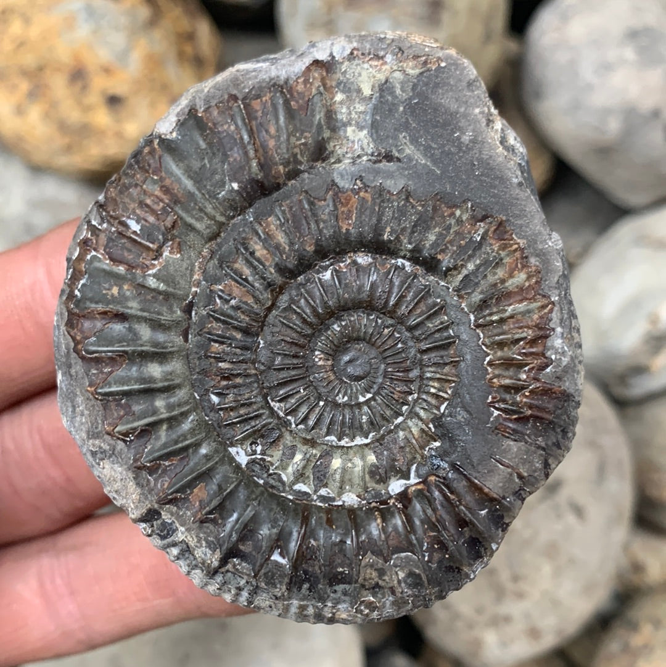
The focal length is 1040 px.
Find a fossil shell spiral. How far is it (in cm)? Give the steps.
Position in the image: (324, 330)
Opposite edges: (304, 618), (344, 38)
Span in the image = √((344 - 304)² + (618 - 38)²) = 581 px
Physical span ≈ 6.8 cm
Depth = focal length × physical span / span in the image = 1040 × 6.8 / 581 = 12.2 cm
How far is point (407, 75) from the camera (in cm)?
12.3
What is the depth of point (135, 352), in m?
0.120
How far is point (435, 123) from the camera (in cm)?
12.2
